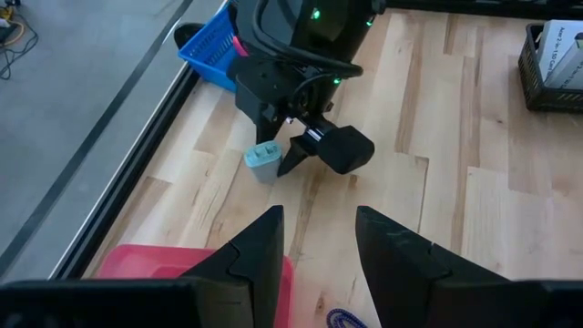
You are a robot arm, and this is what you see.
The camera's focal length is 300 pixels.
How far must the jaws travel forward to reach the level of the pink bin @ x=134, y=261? It's 6.0 in.
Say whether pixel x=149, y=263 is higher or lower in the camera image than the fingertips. Pixel x=149, y=263 is lower in the camera image.
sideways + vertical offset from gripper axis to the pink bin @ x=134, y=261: The gripper should go 6.9 in to the left and 5.5 in down.
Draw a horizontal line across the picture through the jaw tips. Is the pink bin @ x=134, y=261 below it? Yes.
